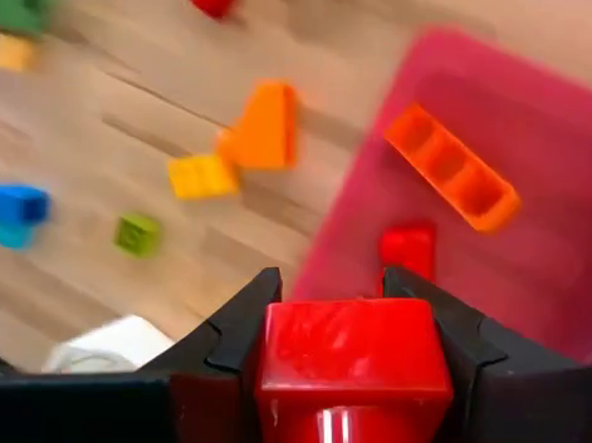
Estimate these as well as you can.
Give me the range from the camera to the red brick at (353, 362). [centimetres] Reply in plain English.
The depth of the red brick at (353, 362) is 6.8 centimetres.
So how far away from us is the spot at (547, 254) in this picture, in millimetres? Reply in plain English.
The z-distance from the camera to the spot at (547, 254) is 297 millimetres.
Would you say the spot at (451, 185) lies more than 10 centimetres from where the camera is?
Yes.
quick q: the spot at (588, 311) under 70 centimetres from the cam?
Yes.
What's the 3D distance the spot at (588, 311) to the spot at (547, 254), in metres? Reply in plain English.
The Euclidean distance from the spot at (588, 311) to the spot at (547, 254) measures 0.053 metres.
